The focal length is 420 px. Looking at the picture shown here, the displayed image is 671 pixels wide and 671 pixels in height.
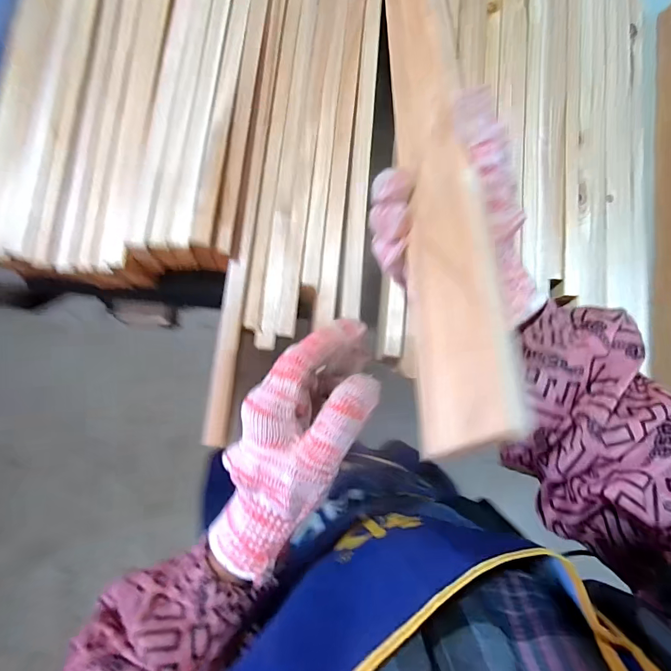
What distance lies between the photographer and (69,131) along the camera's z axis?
0.369 meters

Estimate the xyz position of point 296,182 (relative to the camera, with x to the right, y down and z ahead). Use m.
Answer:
(-0.034, -0.139, 0.374)

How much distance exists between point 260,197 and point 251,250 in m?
0.049

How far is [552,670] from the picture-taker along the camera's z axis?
0.590ft

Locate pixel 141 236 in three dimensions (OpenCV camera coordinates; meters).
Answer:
(-0.145, -0.075, 0.324)

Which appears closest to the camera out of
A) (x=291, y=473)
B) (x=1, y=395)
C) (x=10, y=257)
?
(x=291, y=473)

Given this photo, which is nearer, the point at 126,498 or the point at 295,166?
the point at 295,166

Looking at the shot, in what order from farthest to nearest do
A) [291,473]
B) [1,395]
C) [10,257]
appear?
[1,395]
[10,257]
[291,473]

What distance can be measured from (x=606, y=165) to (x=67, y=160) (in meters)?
0.508

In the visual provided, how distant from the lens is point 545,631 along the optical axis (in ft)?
0.651

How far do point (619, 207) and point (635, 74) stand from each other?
0.521 ft

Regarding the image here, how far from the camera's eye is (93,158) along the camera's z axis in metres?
0.368

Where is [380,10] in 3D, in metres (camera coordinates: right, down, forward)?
(0.046, -0.324, 0.399)

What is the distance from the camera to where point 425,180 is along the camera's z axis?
26.5 centimetres

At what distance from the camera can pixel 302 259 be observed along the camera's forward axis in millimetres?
370

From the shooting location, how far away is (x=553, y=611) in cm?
20.9

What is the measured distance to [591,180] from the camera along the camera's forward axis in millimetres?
398

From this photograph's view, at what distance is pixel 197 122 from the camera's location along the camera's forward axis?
346 millimetres

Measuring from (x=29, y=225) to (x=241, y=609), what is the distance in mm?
333

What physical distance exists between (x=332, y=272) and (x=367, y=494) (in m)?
0.254

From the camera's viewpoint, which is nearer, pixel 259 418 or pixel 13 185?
pixel 259 418

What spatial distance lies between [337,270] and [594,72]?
356mm

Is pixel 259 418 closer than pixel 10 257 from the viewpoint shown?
Yes
